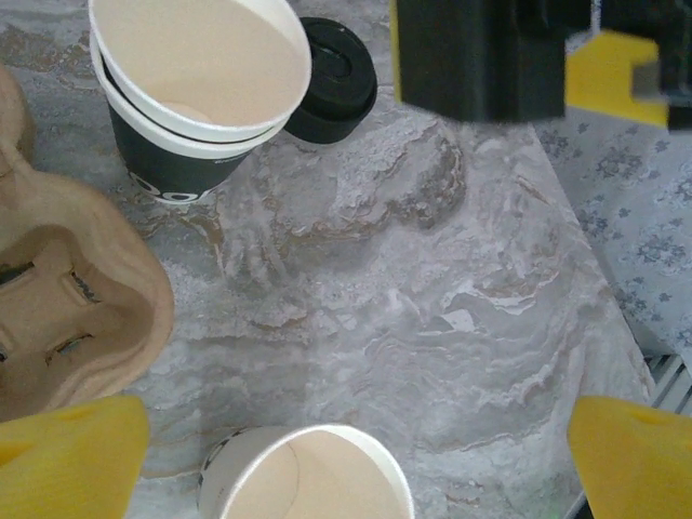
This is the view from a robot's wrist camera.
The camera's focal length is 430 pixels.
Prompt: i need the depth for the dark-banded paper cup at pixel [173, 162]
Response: Close to 19.7 centimetres.

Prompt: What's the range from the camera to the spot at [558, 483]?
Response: 38.1 centimetres or so.

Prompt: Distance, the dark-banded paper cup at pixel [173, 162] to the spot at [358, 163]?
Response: It's about 18.3 centimetres.

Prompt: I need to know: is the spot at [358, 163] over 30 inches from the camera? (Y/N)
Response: N

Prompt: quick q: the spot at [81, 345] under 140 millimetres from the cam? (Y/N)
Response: N

